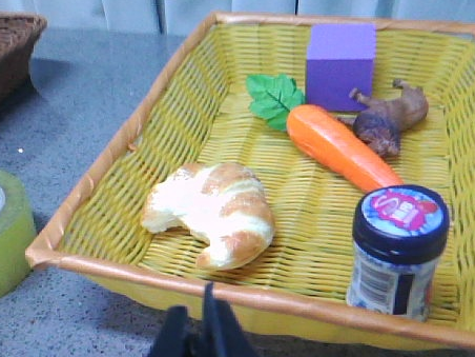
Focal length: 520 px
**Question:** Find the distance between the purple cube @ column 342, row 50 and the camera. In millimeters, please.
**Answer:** 479 millimeters.

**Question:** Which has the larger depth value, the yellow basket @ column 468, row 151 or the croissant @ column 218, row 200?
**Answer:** The yellow basket.

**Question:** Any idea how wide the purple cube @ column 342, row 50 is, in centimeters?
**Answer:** 5.7 centimeters.

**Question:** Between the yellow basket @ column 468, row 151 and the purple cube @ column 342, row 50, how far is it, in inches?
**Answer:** 5.6 inches.

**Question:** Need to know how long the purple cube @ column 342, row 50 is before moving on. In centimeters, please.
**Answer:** 8.5 centimeters.

